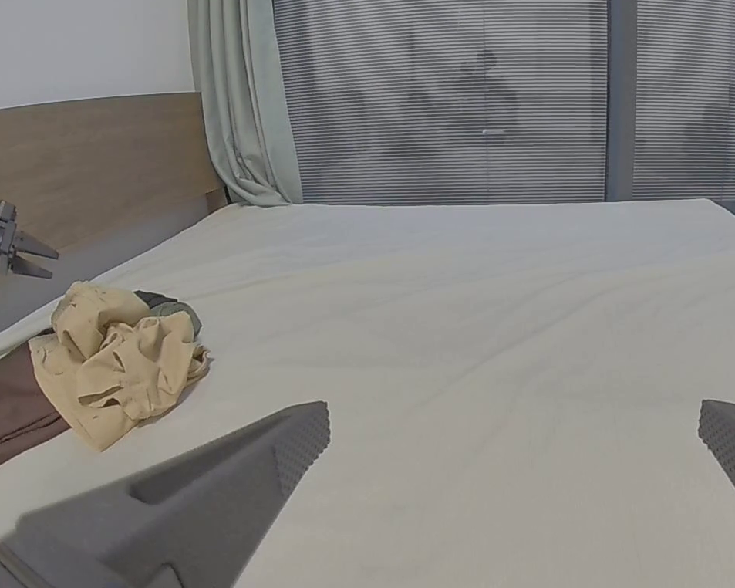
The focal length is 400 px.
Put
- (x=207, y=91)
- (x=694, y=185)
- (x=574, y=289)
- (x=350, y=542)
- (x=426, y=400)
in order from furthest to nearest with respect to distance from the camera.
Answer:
(x=207, y=91), (x=694, y=185), (x=574, y=289), (x=426, y=400), (x=350, y=542)

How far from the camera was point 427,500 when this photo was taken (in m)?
0.418

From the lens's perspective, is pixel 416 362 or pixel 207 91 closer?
pixel 416 362

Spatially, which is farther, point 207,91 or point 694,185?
point 207,91

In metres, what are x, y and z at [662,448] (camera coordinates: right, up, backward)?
(0.314, -0.196, -0.369)

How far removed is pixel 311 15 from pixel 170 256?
1.041 m

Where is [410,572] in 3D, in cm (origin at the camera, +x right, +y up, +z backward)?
(2.2, -25.9, -35.3)

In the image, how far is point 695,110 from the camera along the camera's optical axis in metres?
1.002

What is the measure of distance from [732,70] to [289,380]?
1672mm

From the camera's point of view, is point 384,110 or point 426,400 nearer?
point 426,400

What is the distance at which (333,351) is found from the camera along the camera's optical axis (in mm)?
697

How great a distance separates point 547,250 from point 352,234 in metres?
0.580

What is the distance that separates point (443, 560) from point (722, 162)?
1.576 meters

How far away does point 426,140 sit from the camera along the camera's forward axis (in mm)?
1506

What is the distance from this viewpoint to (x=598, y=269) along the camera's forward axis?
772 mm

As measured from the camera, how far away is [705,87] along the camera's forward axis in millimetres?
950

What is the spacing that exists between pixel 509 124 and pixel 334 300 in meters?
1.020

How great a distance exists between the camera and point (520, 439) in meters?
0.454

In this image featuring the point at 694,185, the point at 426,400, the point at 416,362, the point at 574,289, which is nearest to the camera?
the point at 426,400

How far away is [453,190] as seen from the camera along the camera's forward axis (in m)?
1.561

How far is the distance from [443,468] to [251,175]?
56.18 inches

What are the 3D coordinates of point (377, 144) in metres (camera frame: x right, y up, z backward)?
(0.020, 0.591, -1.575)

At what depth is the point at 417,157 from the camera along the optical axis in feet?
5.078
